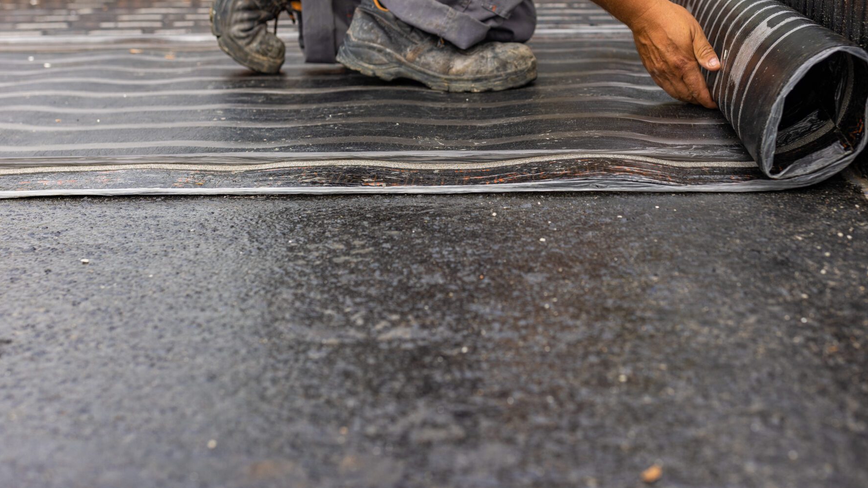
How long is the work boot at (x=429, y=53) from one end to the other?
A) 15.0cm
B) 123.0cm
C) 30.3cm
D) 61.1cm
C) 30.3cm
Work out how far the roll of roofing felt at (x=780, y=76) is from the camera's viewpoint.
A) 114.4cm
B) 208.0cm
B) 208.0cm
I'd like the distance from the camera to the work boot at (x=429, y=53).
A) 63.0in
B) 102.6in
B) 102.6in
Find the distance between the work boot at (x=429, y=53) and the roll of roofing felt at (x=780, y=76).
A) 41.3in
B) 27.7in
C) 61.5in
B) 27.7in
